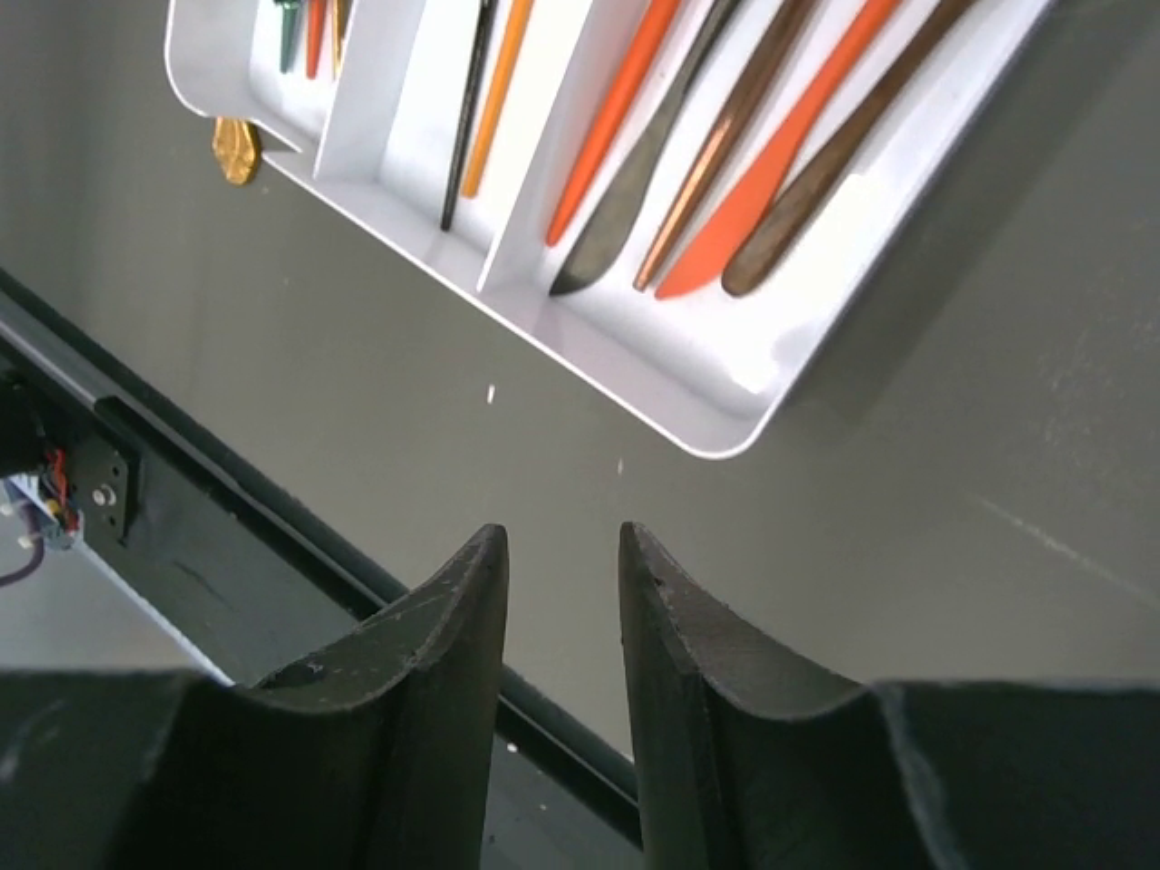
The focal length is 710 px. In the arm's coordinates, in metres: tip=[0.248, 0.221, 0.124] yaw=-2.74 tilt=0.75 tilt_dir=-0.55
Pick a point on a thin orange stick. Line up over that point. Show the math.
Thin orange stick: at (734, 218)
Going straight down, the gripper lands at: (685, 445)
Gap right in the picture ≈ 0.002 m
Gap up in the picture ≈ 0.066 m
Picture right, in the arm's axes = (cos(yaw), sin(yaw)) = (cos(-2.74), sin(-2.74)) = (-0.920, -0.391)
Picture up, in the arm's axes = (-sin(yaw), cos(yaw)) = (0.391, -0.920)
Move = gap right × picture right + gap up × picture up = 0.002 × (-0.920, -0.391) + 0.066 × (0.391, -0.920) = (0.024, -0.062) m
New position = tip + move = (0.248, 0.221) + (0.024, -0.062) = (0.272, 0.159) m
Length of the move = √(0.024² + (-0.062)²) = 0.066 m
Lined up already (within 0.02 m)? 0.066 ≥ 0.02, so no
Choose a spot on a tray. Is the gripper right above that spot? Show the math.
Tray: at (702, 363)
Going straight down, the gripper lands at: (685, 445)
Gap right in the picture ≈ -0.007 m, after correcting for the viewing angle (in raw pixels, the point is right of the landing spot)
Gap up in the picture ≈ 0.019 m
Picture right, in the arm's axes = (cos(yaw), sin(yaw)) = (cos(-2.74), sin(-2.74)) = (-0.920, -0.391)
Picture up, in the arm's axes = (-sin(yaw), cos(yaw)) = (0.391, -0.920)
Move = gap right × picture right + gap up × picture up = -0.007 × (-0.920, -0.391) + 0.019 × (0.391, -0.920) = (0.014, -0.015) m
New position = tip + move = (0.248, 0.221) + (0.014, -0.015) = (0.262, 0.206) m
Length of the move = √(0.014² + (-0.015)²) = 0.021 m
Lined up (within 0.02 m)? 0.021 ≥ 0.02, so no
